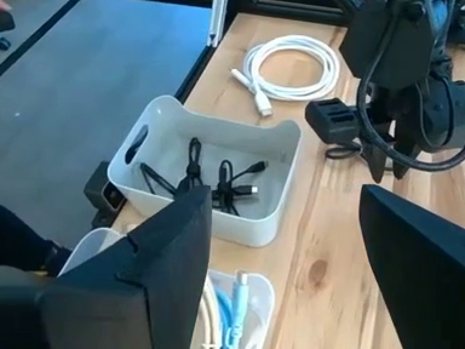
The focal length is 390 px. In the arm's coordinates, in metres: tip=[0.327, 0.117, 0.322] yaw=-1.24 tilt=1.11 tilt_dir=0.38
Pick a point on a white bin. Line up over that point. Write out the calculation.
White bin: pixel (210, 175)
Where the gripper would land: below the image
Offset right in the image ≈ -0.098 m
Offset up in the image ≈ 0.248 m
Image right, in the arm's axes = (cos(yaw), sin(yaw)) = (cos(-1.24), sin(-1.24)) = (0.325, -0.946)
Image up, in the arm's axes = (-sin(yaw), cos(yaw)) = (0.946, 0.325)
Move = offset right × image right + offset up × image up = -0.098 × (0.325, -0.946) + 0.248 × (0.946, 0.325) = (0.203, 0.173) m
Goal = tip + move = (0.327, 0.117) + (0.203, 0.173) = (0.530, 0.290) m
Distance to move = √(0.203² + 0.173²) = 0.267 m
Lined up before the move (within 0.02 m)? 0.267 ≥ 0.02, so no
